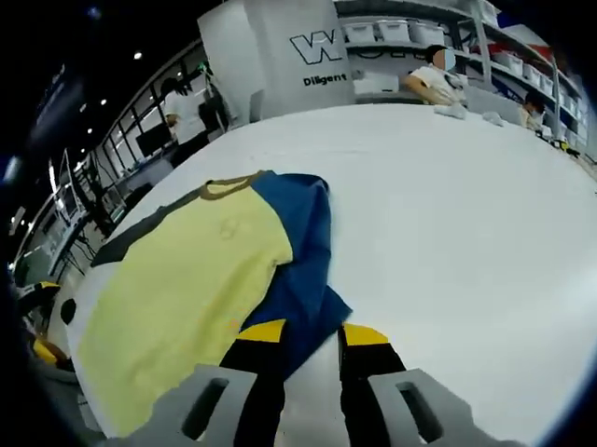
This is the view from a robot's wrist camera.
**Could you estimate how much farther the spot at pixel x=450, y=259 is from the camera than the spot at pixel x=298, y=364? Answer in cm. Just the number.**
3.1

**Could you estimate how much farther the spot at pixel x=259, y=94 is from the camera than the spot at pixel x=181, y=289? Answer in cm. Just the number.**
159.6

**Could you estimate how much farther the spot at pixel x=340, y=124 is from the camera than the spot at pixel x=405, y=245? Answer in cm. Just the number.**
33.6

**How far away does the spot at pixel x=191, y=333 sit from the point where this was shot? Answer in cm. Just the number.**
13.2

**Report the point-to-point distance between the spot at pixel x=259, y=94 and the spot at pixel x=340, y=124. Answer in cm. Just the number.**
190.1

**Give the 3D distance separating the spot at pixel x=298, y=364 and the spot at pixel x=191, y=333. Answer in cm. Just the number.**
9.8

